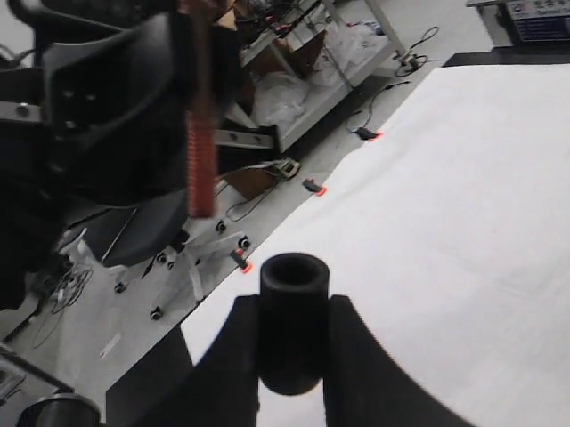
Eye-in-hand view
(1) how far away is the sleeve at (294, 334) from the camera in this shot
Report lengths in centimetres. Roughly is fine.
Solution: 10 centimetres
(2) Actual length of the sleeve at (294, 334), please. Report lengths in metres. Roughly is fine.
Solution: 0.03 metres
